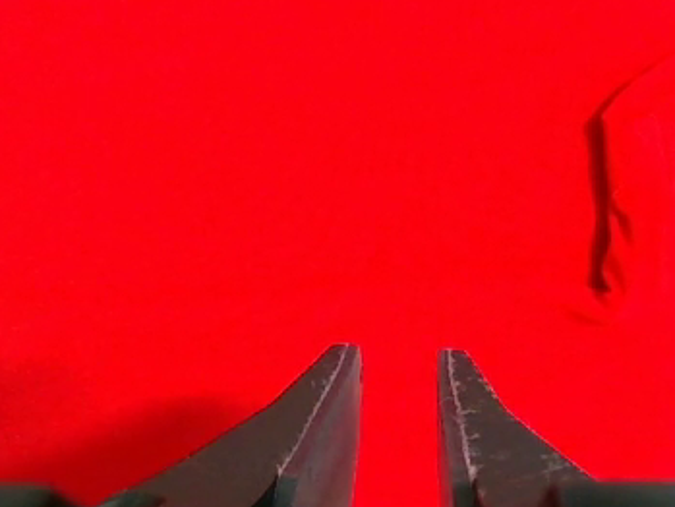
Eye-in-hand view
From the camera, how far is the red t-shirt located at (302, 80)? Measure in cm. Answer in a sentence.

From the viewpoint of this photo, the red t-shirt located at (302, 80) is 21cm away.

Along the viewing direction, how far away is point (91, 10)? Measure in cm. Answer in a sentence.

Measured from the camera, point (91, 10) is 18cm away.

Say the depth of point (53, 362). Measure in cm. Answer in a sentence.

The distance between the lens and point (53, 362) is 18cm.

